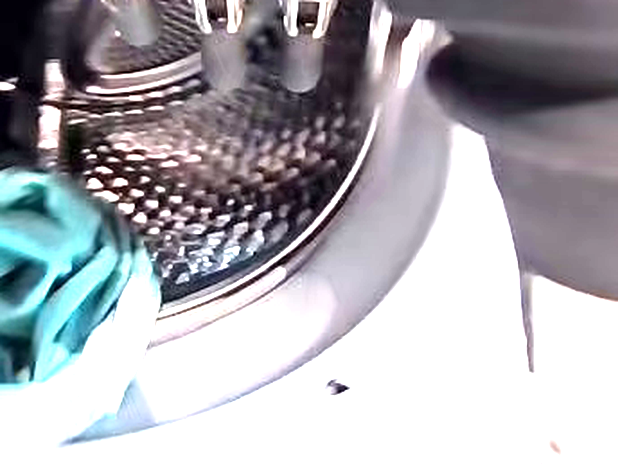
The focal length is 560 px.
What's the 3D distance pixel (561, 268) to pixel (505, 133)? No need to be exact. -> 2 inches
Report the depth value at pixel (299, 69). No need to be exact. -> 7 inches
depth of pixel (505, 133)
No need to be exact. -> 3 inches
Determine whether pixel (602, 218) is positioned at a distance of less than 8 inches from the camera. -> Yes
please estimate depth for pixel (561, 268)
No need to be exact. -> 4 inches
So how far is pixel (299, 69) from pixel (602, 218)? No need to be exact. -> 5 inches
